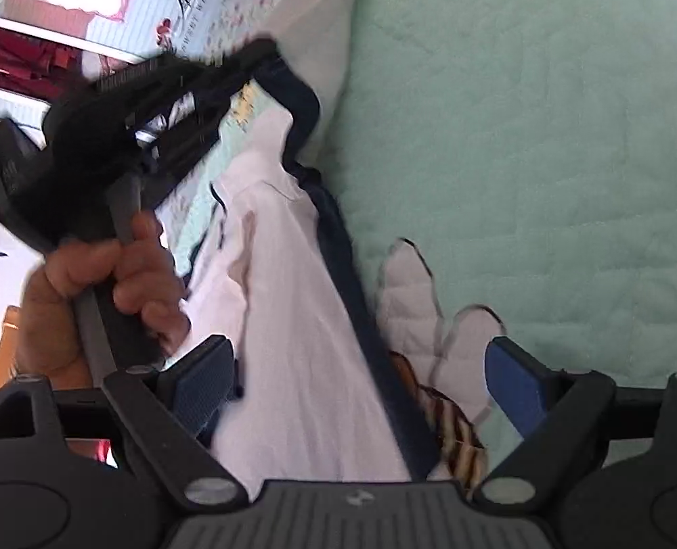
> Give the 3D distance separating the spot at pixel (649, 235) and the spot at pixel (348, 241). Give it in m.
0.169 metres
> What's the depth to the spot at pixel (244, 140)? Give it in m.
0.515 metres
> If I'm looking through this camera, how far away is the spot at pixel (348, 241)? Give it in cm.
26.6 centimetres
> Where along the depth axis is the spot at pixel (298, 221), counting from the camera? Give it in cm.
31.8 centimetres
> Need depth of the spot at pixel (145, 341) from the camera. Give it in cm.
18.6 centimetres
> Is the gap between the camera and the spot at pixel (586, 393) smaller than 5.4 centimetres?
no
